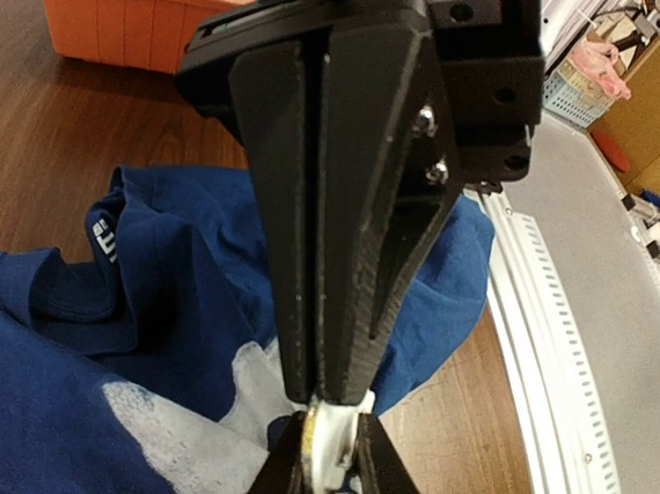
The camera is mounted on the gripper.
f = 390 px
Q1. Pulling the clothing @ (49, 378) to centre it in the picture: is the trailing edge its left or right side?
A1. left

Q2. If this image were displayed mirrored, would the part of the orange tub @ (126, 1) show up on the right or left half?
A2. right

